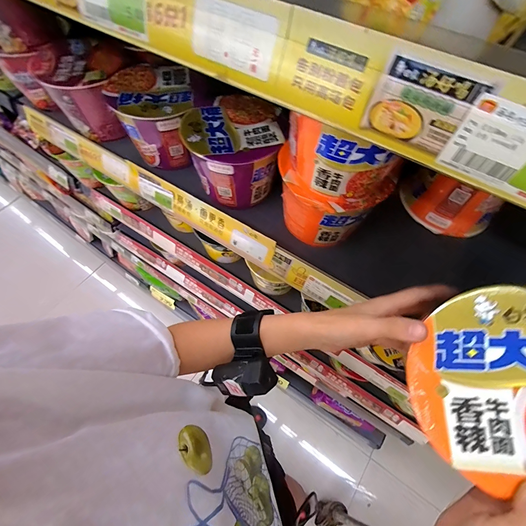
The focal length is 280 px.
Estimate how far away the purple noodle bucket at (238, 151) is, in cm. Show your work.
Edges: (233, 94), (233, 208)
Real span ≈ 17.5 cm
Apparent span = 208 - 94 = 114 px
Distance = focal length × real span / apparent span = 280 × 17.5 / 114 = 43.0 cm
